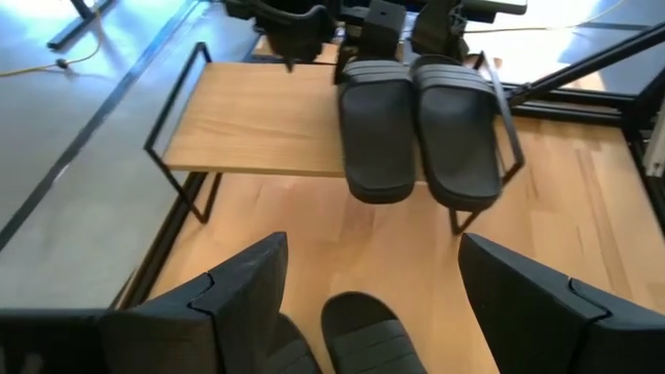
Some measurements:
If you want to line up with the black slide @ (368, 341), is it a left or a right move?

Right.

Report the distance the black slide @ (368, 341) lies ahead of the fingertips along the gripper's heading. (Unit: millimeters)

198 millimeters.

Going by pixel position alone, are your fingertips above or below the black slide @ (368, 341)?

Above.

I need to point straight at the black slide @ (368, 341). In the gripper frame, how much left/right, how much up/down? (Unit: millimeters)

Right: 26 millimeters / down: 231 millimeters.

